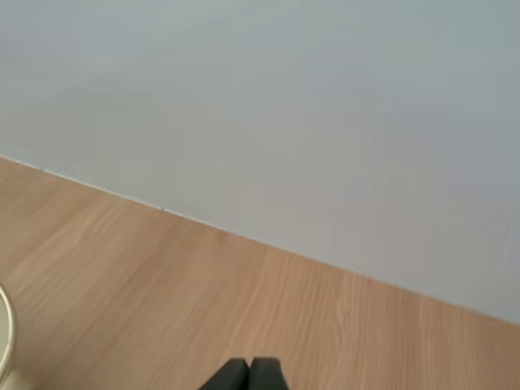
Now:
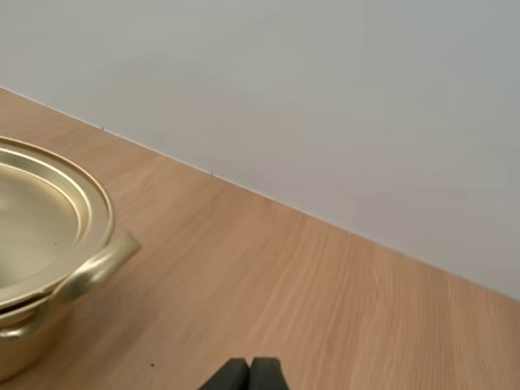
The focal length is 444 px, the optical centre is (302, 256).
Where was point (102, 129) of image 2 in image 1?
[41, 170]
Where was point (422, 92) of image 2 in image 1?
[373, 116]
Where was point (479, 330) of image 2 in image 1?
[451, 364]
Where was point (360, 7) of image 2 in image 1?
[294, 29]
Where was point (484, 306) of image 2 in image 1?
[458, 332]
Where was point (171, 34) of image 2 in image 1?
[94, 69]
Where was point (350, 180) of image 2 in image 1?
[307, 209]
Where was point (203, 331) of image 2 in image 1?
out of view
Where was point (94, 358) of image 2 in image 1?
out of view
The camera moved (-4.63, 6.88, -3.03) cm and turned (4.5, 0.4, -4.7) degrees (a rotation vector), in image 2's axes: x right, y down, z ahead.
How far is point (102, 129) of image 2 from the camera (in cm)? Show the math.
In image 1: (41, 170)
Lens distortion: small
Corrected for the turn = (41, 170) rotated by (-4.5, -0.4, 4.7) degrees = (47, 184)
Parallax in x = 47 − 102 = -55 px
Pixels from centre = 47 − 302 = -255 px
Depth = (focal length × move right − pixels from centre × move ahead) ÷ parallax = (444 × (-4.63) − (-255) × (-3.03)) ÷ (-55) = (-2055.72 − 772.65) ÷ (-55) = -2828.37 ÷ (-55) = 51.4 cm
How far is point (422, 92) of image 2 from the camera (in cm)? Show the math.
In image 1: (373, 116)
Lens distortion: small
Corrected for the turn = (373, 116) rotated by (-4.5, -0.4, 4.7) degrees = (378, 160)
Parallax in y = 160 − 92 = 68 px
Pixels from centre = 160 − 256 = -96 px
Depth = (focal length × move down − pixels from centre × move ahead) ÷ parallax = (444 × 6.88 − (-96) × (-3.03)) ÷ 68 = (3054.72 − 290.88) ÷ 68 = 2763.84 ÷ 68 = 40.6 cm
